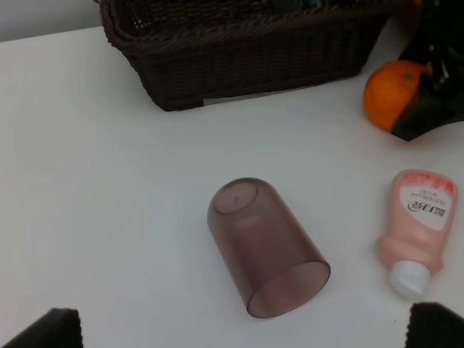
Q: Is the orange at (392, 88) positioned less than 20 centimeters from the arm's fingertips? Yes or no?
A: No.
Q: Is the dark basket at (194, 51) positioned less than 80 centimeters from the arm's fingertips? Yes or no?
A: Yes.
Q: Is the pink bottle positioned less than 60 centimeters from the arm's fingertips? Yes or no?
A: Yes.
